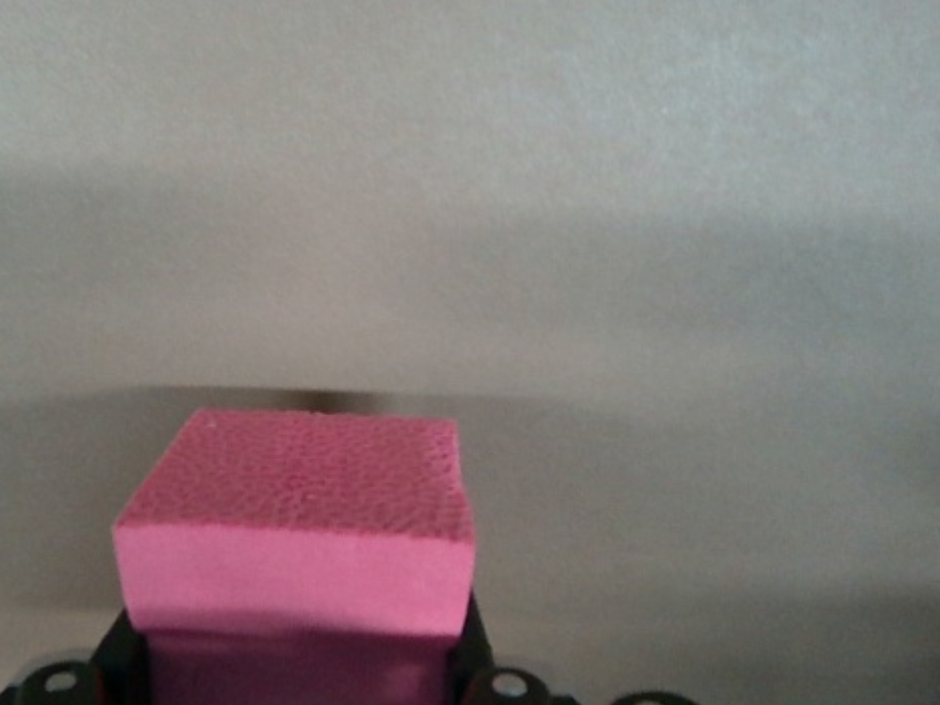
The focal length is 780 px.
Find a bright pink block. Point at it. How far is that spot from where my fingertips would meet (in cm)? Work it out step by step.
Where the fingertips would meet: at (306, 640), depth ≈ 16.4 cm
Bright pink block: at (297, 543), depth ≈ 12.2 cm
Forward = object depth − fingertip depth = 12.2 − 16.4 = -4.2 cm
Right of the fingertips ≈ 0.1 cm
Down from the fingertips ≈ -3.1 cm
Straight-line distance = √(forward² + right² + down²) = √((-4.2)² + 0.1² + (-3.1)²) = 5.2 cm
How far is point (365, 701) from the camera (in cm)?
12.9
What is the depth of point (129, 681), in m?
0.123
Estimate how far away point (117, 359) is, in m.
0.208
